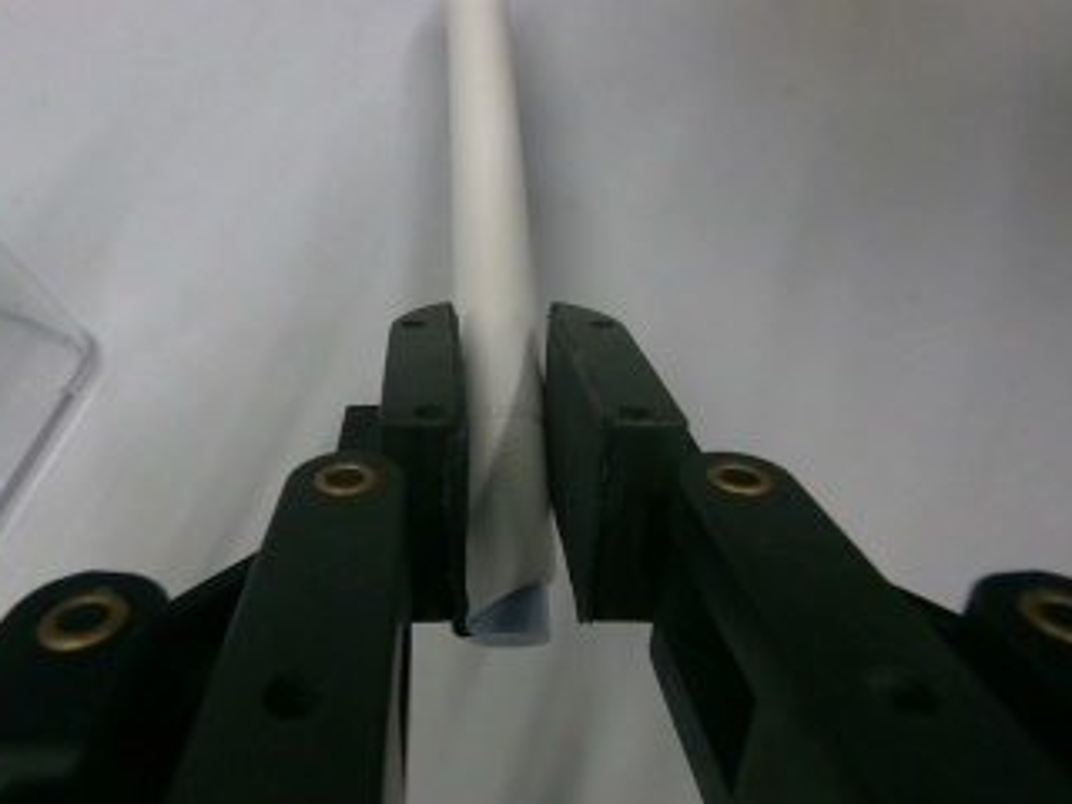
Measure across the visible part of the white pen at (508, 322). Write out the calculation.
Real span ~ 1.1 cm
Opposite edges: (461, 324), (538, 321)
Apparent span = sqrt((538 - 461)**2 + (324 - 321)**2) = 77 px
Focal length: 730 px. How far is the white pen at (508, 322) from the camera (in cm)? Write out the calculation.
Depth = focal length * real span / apparent span = 730 * 1.1 / 77 = 10.4 cm
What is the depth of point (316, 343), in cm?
14.4
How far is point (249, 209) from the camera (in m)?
0.16
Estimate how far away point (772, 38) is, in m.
0.17
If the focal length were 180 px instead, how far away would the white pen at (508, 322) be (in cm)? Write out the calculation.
Depth = focal length * real span / apparent span = 180 * 1.1 / 77 = 2.6 cm
